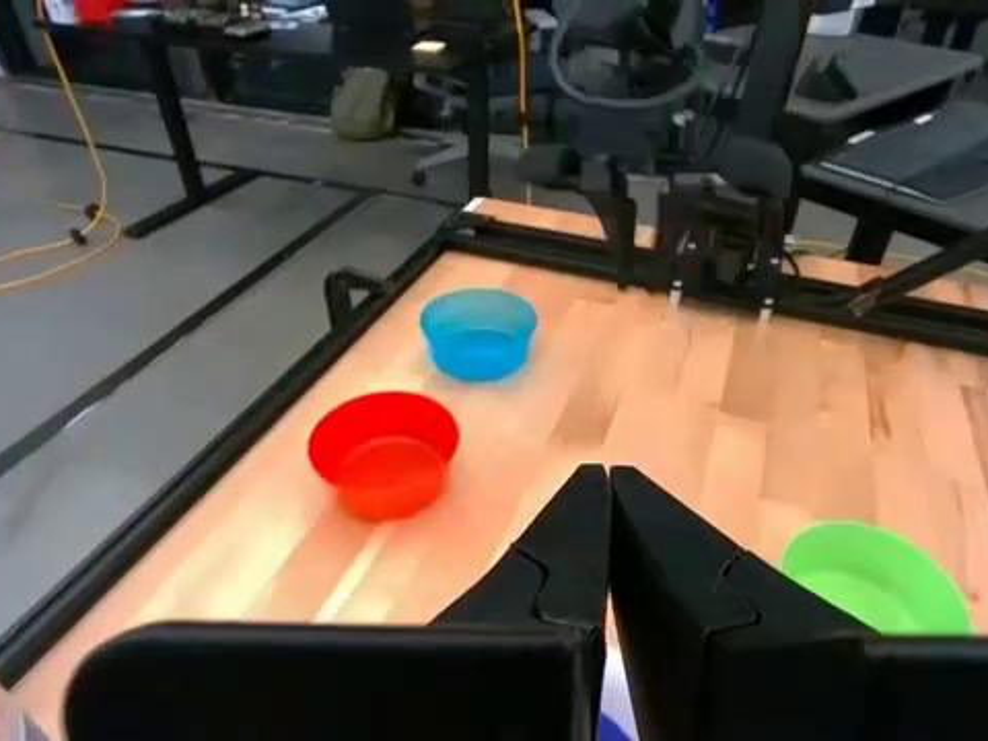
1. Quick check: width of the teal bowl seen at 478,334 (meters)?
~0.11m
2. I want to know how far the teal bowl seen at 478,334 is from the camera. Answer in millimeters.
~697mm
